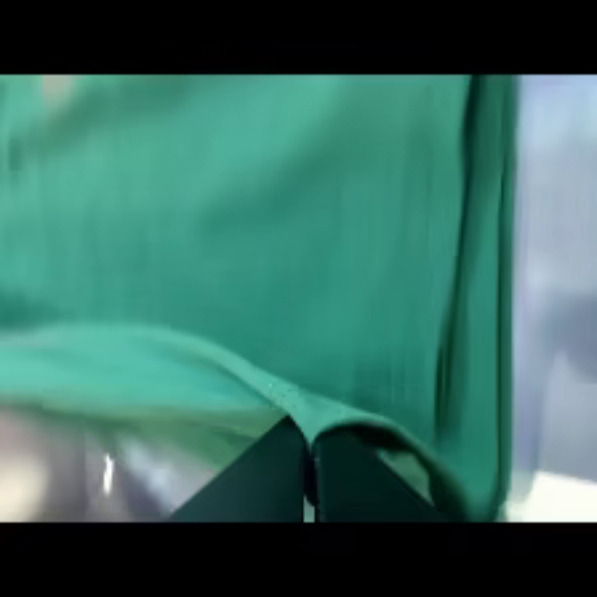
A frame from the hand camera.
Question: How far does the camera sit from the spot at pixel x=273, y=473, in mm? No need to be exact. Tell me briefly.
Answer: From where the picture was taken, the spot at pixel x=273, y=473 is about 122 mm away.

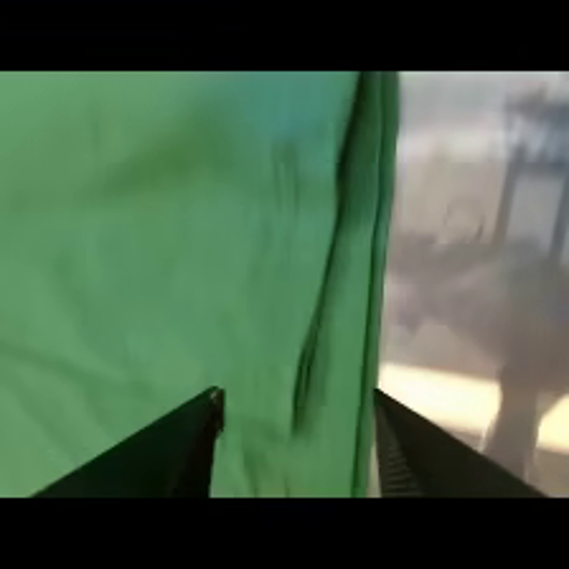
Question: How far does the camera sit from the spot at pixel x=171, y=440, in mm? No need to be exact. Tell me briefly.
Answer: From where the picture was taken, the spot at pixel x=171, y=440 is about 127 mm away.

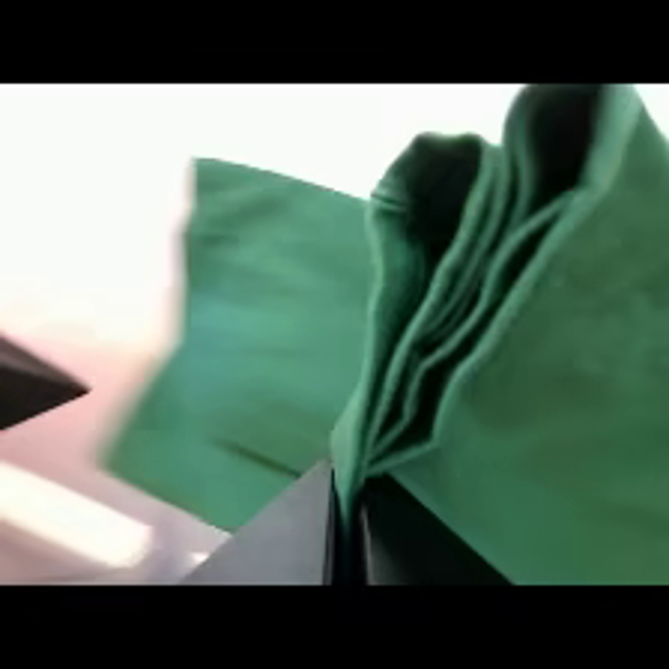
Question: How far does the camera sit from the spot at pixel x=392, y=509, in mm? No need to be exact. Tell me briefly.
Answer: From where the picture was taken, the spot at pixel x=392, y=509 is about 131 mm away.

